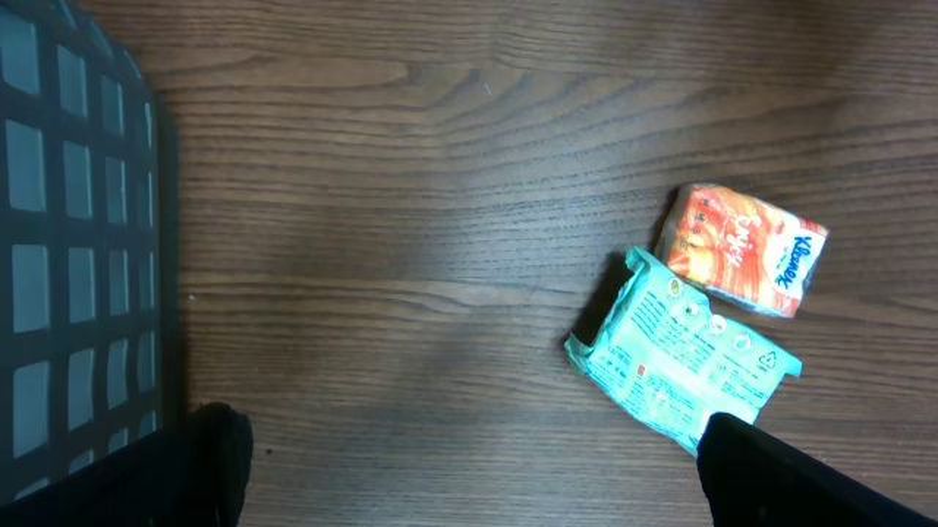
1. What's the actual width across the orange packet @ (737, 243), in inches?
2.2
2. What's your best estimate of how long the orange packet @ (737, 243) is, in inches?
3.1
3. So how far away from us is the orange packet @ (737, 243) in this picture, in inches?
9.9
